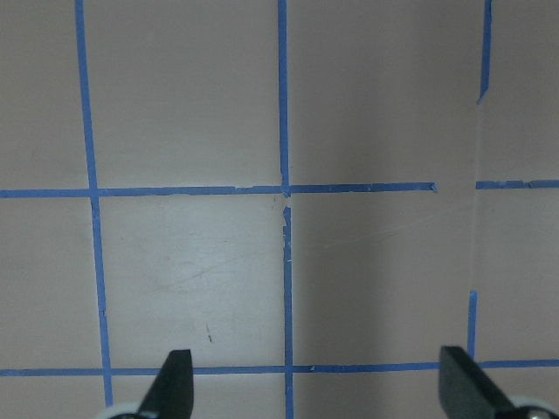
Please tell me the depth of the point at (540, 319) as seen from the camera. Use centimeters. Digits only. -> 52.7
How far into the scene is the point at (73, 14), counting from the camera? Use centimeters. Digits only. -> 47.2
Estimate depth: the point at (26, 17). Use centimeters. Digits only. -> 47.2
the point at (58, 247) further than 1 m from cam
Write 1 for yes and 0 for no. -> 0
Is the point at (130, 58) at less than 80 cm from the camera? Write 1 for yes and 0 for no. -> 1
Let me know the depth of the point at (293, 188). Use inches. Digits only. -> 19.8
